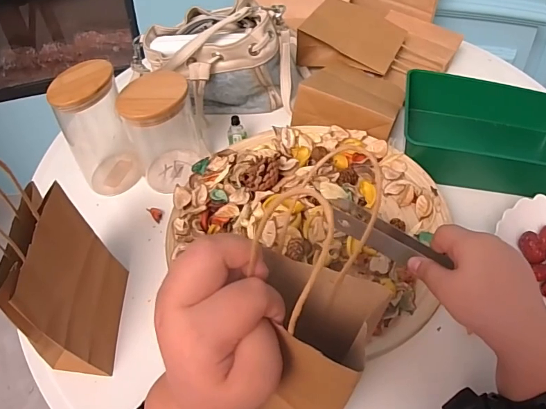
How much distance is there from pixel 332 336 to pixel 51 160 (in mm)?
512

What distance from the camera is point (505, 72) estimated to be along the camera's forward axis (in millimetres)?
652

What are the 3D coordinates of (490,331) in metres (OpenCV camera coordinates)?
(0.151, 0.093, 0.264)

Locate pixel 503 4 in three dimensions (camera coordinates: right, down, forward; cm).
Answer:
(46.0, -42.8, 72.2)

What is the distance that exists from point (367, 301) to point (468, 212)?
260 millimetres

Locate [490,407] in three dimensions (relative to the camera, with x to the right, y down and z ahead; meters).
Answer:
(0.156, 0.156, 0.264)

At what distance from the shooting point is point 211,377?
0.641 ft

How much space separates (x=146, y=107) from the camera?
0.442 meters

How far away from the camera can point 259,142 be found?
1.632ft

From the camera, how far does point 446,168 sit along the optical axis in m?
0.482

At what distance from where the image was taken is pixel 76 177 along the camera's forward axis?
556 mm

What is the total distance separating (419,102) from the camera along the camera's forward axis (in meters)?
0.566

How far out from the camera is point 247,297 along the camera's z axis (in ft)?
0.677

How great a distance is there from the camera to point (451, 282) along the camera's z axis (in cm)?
29.1
